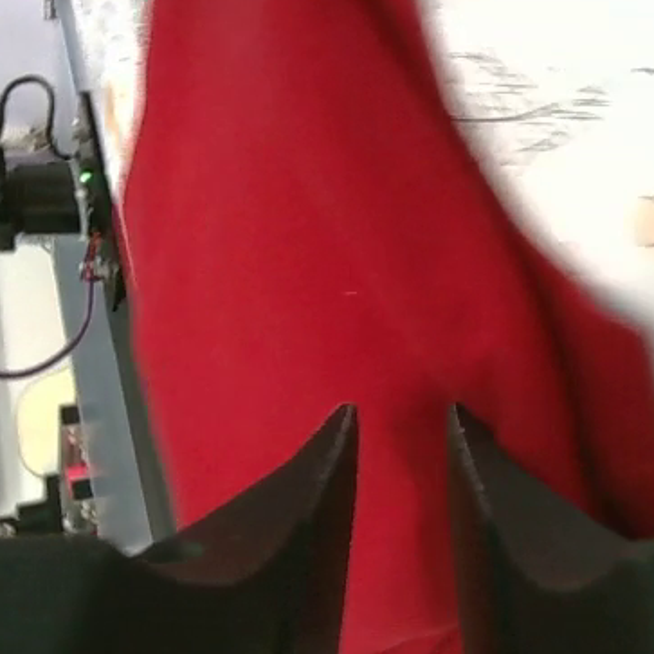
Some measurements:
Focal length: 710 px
Projected onto the approach axis, the distance from the fingertips to the red cloth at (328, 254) comes to 0.050 m.
The off-center distance of the red cloth from the gripper centerline is 0.019 m to the left.
